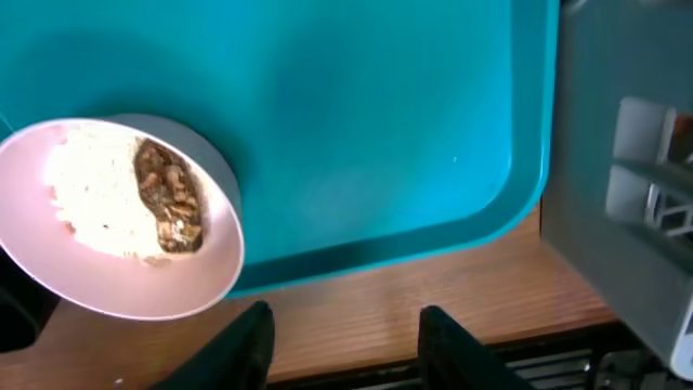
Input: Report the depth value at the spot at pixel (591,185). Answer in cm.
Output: The z-distance from the camera to the spot at pixel (591,185) is 17.8cm.
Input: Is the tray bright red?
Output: No, the tray is teal blue.
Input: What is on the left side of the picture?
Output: It is a pink bowl with some white and brown contents.
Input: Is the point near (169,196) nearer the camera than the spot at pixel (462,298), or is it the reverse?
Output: Between the point near (169,196) and the spot at pixel (462,298), the one closer to the camera is the point near (169,196).
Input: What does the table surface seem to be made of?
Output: Wood
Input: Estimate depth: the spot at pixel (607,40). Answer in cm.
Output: From the viewpoint of this photo, the spot at pixel (607,40) is 14.4cm away.
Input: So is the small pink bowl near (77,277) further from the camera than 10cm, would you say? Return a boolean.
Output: True
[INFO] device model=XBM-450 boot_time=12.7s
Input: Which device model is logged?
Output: The logged device model is XBM-450.
